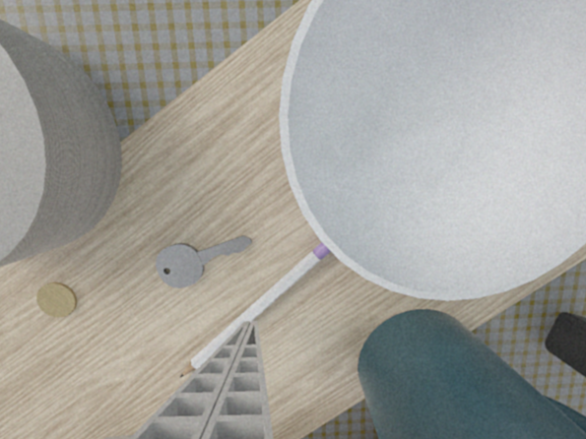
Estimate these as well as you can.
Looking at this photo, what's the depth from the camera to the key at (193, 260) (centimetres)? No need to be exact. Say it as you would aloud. Sixteen centimetres.
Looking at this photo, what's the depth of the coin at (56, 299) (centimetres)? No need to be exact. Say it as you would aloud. Sixteen centimetres.
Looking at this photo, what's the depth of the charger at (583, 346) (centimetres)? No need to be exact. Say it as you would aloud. Fifteen centimetres.
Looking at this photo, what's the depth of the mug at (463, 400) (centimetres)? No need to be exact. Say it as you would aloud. Eleven centimetres.
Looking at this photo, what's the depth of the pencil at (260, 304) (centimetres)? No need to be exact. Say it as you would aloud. Sixteen centimetres.
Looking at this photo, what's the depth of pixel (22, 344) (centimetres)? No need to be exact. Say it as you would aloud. Seventeen centimetres.
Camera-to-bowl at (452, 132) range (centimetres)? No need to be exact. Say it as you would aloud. Fifteen centimetres.
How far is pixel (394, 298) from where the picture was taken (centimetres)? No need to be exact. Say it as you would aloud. Seventeen centimetres.
